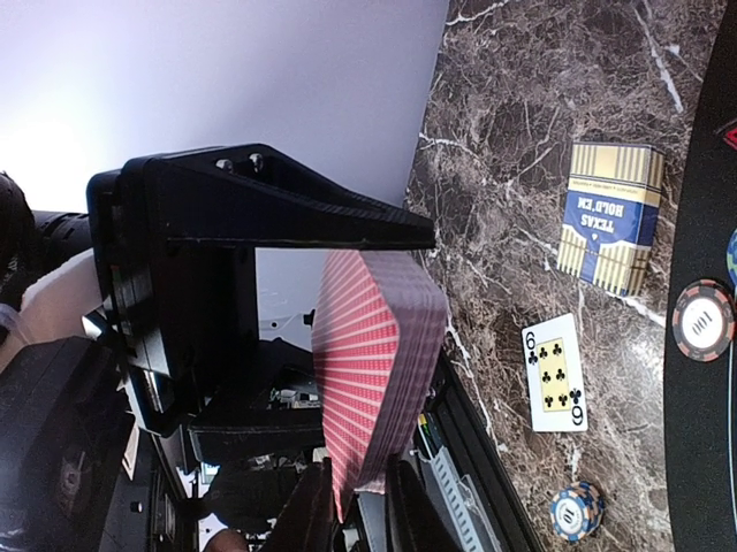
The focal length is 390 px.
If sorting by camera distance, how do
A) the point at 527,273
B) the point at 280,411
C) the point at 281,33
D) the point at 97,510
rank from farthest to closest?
1. the point at 281,33
2. the point at 527,273
3. the point at 280,411
4. the point at 97,510

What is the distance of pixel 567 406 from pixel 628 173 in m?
0.171

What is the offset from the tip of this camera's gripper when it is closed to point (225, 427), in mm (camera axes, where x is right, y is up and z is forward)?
(-46, 1, 29)

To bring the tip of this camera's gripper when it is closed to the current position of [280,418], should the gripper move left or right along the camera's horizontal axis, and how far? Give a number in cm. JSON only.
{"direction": "left", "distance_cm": 2.7}

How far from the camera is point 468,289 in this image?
40.2 cm

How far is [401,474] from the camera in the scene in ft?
0.255

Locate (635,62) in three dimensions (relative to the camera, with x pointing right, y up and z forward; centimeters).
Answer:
(18.1, 14.0, 18.7)

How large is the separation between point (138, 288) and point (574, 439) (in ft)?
0.944

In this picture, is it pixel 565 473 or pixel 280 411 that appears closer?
pixel 280 411

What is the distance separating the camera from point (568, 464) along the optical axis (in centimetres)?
24.5

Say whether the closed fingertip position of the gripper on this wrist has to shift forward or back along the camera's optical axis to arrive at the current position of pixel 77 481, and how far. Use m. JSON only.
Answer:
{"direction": "back", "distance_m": 0.034}

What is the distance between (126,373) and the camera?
0.393 feet

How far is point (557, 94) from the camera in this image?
264 millimetres

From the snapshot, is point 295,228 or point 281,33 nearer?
point 295,228

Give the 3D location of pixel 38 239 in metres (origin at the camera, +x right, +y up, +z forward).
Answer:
(-0.133, 0.015, 0.126)

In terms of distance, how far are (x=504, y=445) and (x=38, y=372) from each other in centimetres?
35.5

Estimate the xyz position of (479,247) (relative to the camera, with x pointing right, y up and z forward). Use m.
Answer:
(0.122, 0.029, 0.384)

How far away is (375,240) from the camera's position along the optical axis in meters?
0.104

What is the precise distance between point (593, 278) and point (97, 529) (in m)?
0.265

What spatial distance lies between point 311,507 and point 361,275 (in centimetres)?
5.7

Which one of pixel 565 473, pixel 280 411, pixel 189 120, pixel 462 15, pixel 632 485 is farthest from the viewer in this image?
pixel 189 120

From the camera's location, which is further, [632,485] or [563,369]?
[563,369]

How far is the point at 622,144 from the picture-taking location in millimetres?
191

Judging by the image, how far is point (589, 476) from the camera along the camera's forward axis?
22.3cm

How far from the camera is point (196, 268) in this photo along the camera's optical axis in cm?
12.3

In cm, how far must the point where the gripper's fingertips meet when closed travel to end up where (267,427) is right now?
4.4

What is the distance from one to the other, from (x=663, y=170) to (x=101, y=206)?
0.272 metres
